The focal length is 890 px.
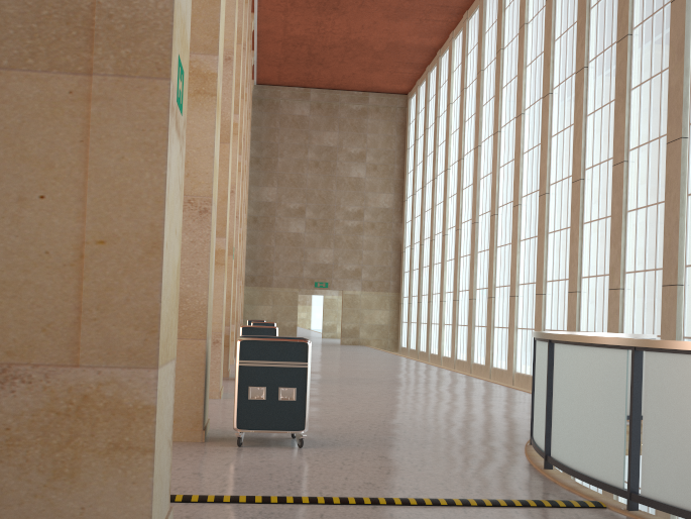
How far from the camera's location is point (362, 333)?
60653mm

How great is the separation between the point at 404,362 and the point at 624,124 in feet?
55.6

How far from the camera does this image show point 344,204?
61.1 meters

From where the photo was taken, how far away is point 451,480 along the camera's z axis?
411 inches

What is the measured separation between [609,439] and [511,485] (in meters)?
1.40

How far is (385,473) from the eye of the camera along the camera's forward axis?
10750mm

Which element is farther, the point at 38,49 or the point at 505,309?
the point at 505,309

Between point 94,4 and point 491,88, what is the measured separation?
1371 inches

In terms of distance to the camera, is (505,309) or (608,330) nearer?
(608,330)

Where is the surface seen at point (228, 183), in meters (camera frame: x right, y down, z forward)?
(-2.55, -1.66, 19.64)

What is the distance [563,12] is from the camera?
101 ft

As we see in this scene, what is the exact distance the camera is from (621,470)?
913cm

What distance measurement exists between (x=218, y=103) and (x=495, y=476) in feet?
22.5

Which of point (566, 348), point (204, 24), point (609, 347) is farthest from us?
point (204, 24)

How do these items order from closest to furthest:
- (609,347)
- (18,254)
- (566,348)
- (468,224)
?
(18,254) < (609,347) < (566,348) < (468,224)

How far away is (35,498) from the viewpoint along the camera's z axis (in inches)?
244

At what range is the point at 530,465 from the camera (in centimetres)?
1168

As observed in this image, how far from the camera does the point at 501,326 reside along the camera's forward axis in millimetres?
36185

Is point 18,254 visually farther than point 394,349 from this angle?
No

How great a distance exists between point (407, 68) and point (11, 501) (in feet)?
169

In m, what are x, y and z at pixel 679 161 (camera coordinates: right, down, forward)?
(7.96, -2.34, 21.27)

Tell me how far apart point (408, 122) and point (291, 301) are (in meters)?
14.5

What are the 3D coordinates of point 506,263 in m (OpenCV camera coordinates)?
(6.51, 0.15, 35.95)
